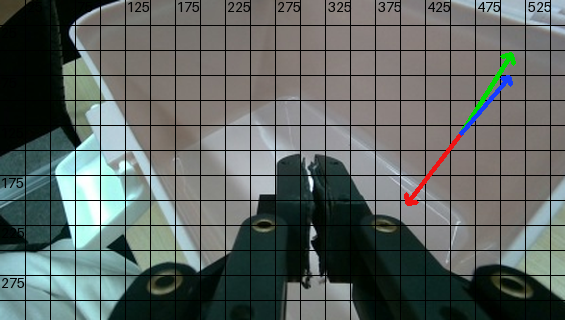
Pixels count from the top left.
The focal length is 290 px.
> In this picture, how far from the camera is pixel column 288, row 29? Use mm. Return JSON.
{"estimate_mm": 249}
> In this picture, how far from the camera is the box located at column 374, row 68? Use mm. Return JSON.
{"estimate_mm": 207}
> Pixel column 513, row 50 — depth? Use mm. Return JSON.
{"estimate_mm": 133}
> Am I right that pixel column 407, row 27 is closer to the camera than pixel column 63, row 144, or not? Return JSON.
{"estimate": true}
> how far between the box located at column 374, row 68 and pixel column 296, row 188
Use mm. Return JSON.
{"estimate_mm": 155}
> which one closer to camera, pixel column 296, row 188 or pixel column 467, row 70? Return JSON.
{"estimate": "pixel column 296, row 188"}
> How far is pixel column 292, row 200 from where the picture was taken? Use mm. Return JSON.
{"estimate_mm": 79}
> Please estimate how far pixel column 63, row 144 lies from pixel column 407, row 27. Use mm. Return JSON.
{"estimate_mm": 1458}
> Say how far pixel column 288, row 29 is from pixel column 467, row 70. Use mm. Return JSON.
{"estimate_mm": 147}
